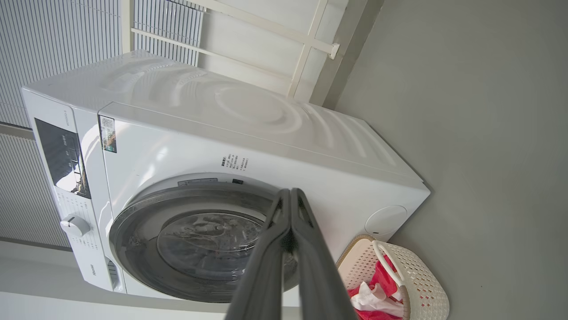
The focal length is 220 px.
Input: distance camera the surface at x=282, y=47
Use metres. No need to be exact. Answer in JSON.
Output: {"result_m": 1.09}
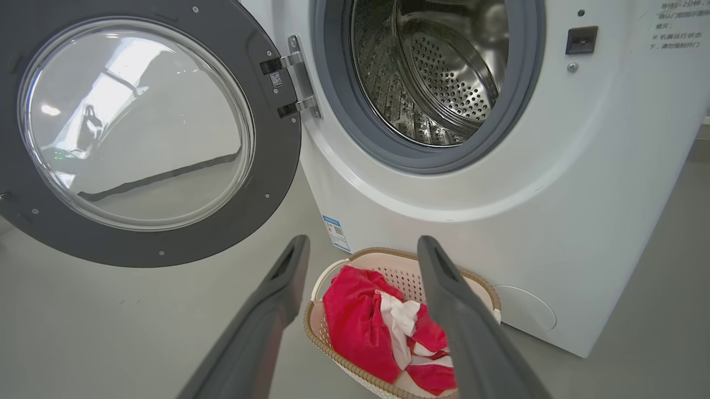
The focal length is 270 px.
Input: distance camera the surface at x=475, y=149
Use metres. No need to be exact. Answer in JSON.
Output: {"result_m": 0.34}
